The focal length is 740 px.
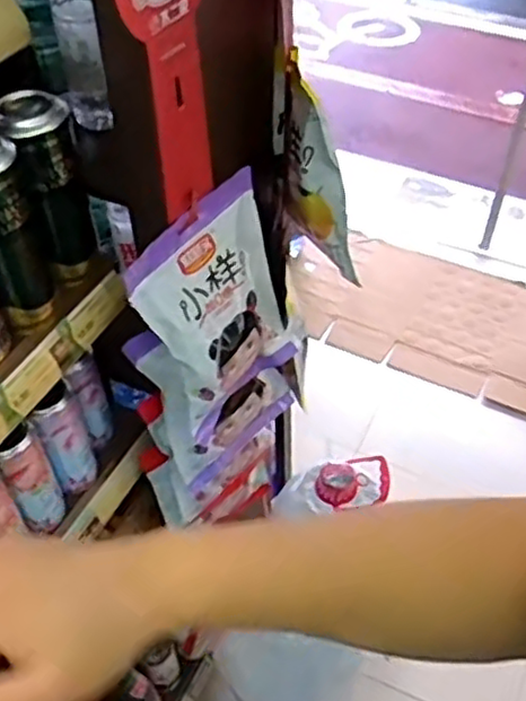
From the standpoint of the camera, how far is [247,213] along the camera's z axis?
728 mm

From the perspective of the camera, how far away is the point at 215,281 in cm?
71.2

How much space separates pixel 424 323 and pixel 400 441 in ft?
1.512

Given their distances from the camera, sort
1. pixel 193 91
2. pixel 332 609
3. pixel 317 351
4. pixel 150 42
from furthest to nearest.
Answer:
pixel 317 351 → pixel 193 91 → pixel 150 42 → pixel 332 609

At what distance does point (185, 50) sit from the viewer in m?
0.581

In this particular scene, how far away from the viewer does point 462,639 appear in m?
0.397

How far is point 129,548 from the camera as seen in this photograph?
357 mm

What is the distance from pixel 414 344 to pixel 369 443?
386mm

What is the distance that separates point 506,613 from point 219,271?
42.3 centimetres

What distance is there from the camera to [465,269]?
224.9 cm

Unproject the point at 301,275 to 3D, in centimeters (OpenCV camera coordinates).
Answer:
(10.7, -20.4, 204.0)

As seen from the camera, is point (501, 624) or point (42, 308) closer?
point (501, 624)

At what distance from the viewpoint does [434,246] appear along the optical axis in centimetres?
230.0

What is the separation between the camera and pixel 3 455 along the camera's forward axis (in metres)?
0.710

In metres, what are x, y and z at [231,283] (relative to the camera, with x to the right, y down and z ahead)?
(-0.030, -0.065, 0.726)

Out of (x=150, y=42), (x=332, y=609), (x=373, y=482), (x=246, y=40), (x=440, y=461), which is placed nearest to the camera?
(x=332, y=609)

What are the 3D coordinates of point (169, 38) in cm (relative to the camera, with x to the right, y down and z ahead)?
(-6.9, -23.1, 56.1)

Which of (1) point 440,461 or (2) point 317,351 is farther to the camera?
(2) point 317,351

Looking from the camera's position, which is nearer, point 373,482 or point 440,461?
point 373,482

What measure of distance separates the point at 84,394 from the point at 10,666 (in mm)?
507

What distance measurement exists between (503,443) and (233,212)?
130.4cm

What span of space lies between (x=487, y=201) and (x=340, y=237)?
1812 mm

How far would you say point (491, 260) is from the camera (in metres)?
2.273
